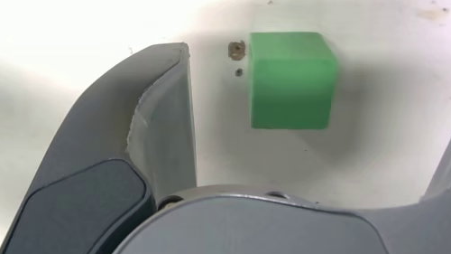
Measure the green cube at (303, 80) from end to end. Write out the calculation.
True size: about 4.0 cm
Edges: (250, 80), (336, 80)
Apparent size = 336 - 250 = 86 px
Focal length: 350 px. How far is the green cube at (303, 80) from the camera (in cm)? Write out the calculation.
Depth = focal length * true size / apparent size = 350 * 4.0 / 86 = 16.3 cm
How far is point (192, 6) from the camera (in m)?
0.201
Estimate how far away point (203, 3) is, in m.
0.199
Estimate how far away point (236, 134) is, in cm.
23.5
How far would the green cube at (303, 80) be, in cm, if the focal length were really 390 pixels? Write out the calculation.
Depth = focal length * true size / apparent size = 390 * 4.0 / 86 = 18.1 cm
